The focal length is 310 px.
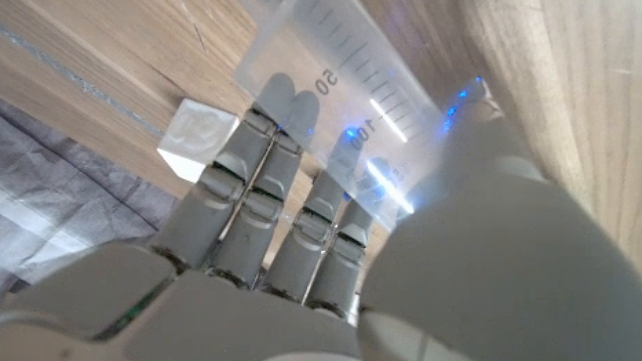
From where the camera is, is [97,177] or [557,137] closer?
[557,137]

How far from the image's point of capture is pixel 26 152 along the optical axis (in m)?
0.461

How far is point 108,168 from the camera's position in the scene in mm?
540

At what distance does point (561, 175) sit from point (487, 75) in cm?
9.6

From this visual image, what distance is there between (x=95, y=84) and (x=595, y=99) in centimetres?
39.6

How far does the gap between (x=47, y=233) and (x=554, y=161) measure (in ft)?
2.170

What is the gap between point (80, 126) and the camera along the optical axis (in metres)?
0.433

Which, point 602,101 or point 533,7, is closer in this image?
point 533,7

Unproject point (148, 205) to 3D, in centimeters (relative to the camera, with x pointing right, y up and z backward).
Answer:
(-34.3, -4.8, -58.2)

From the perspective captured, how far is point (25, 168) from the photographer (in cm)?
45.6

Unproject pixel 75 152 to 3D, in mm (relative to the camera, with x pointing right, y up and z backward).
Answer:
(-424, 44, -506)

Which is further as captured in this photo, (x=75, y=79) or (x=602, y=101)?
(x=75, y=79)

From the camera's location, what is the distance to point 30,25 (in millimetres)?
259

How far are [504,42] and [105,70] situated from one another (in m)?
0.312

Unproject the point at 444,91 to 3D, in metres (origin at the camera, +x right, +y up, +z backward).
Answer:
(0.068, 0.045, -0.185)

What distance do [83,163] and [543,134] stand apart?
24.81 inches

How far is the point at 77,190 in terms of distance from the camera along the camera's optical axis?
0.503m

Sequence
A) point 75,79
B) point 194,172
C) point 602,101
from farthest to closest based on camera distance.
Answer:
point 75,79 > point 194,172 > point 602,101

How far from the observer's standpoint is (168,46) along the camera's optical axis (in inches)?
8.92

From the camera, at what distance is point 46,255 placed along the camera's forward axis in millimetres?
471

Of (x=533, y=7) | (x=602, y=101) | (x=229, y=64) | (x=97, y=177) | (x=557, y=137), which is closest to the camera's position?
(x=533, y=7)

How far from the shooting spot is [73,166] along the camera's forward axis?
0.503m

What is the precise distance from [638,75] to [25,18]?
1.322 feet
